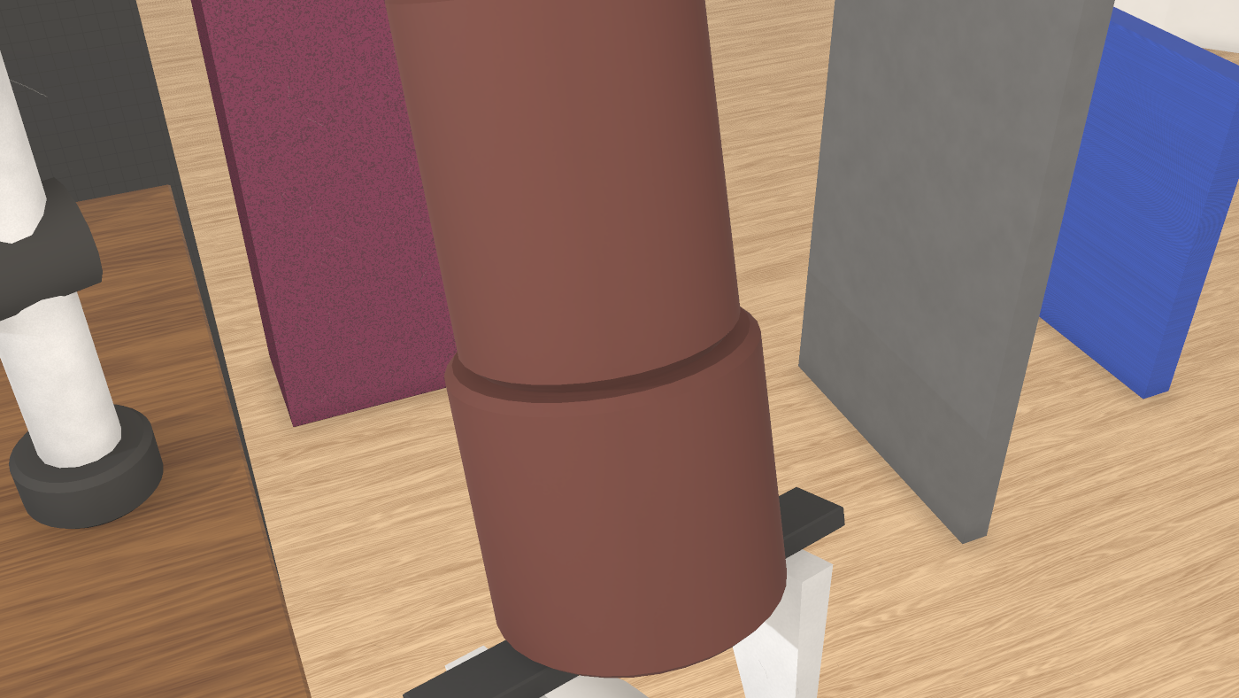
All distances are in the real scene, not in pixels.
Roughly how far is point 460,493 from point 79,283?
1286 mm

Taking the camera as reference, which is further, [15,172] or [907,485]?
[907,485]

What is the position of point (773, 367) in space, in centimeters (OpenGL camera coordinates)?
(27.2, -3.2, -213.9)

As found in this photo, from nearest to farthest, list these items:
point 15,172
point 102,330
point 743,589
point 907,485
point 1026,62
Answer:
point 743,589, point 15,172, point 102,330, point 1026,62, point 907,485

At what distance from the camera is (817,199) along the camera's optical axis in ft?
6.335

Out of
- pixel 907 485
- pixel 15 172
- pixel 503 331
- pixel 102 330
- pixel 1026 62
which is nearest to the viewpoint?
pixel 503 331

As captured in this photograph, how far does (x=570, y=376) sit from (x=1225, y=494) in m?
1.905

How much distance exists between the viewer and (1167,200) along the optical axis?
6.223 feet

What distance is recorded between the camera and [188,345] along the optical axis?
82.5 cm

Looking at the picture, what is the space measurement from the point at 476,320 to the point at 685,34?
0.066 meters

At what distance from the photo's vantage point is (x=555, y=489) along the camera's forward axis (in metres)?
0.234

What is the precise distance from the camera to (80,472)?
67.0 cm

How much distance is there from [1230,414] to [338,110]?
1523 mm

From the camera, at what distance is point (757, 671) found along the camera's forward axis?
1.029ft

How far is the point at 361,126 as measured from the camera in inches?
69.58

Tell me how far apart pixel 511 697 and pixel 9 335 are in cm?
47.5

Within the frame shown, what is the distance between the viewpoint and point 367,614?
168.5 cm

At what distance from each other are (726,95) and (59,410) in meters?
2.568

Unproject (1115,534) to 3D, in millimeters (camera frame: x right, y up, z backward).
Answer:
(738, -276, -1800)

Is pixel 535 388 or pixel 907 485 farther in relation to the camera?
pixel 907 485

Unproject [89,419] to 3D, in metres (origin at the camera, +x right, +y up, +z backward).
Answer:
(-0.291, -0.039, -0.664)

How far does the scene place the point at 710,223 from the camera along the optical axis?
0.231 m

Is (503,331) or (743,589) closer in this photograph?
(503,331)
